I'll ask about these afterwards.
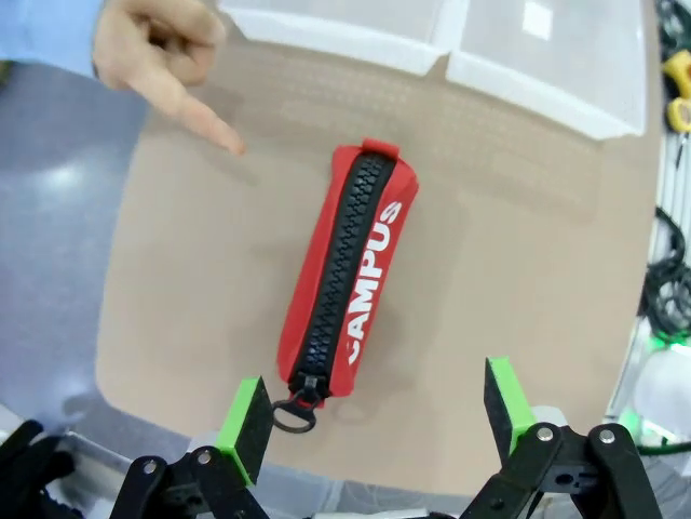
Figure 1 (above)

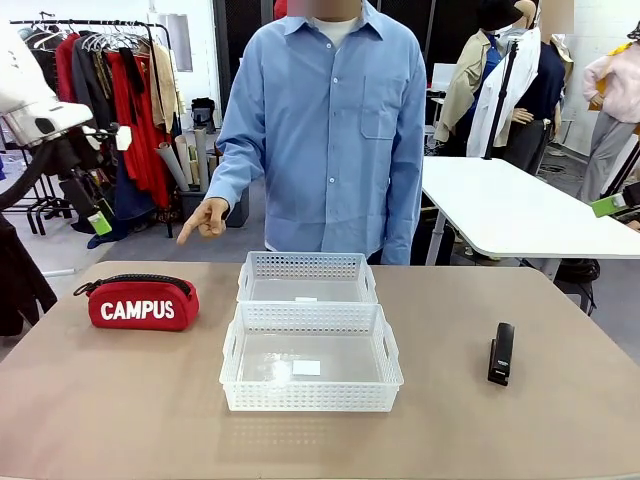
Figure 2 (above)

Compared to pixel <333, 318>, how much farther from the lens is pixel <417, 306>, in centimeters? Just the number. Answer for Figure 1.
10.4
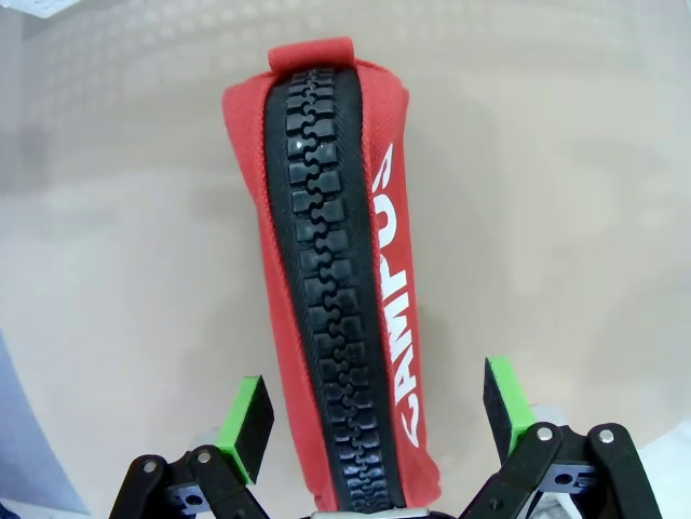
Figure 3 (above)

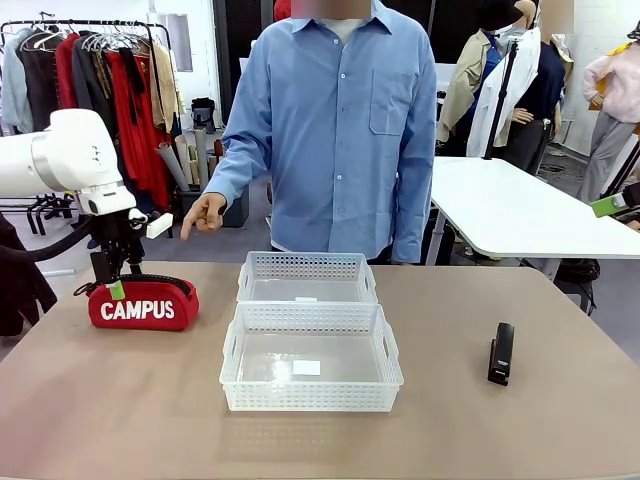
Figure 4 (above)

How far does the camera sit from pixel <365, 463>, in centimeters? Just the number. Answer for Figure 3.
12.6
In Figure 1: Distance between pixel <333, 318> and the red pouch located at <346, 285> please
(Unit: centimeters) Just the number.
2.4
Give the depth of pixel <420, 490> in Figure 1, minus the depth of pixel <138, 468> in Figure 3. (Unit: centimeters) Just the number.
29.8
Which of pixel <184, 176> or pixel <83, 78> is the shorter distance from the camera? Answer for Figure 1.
pixel <184, 176>
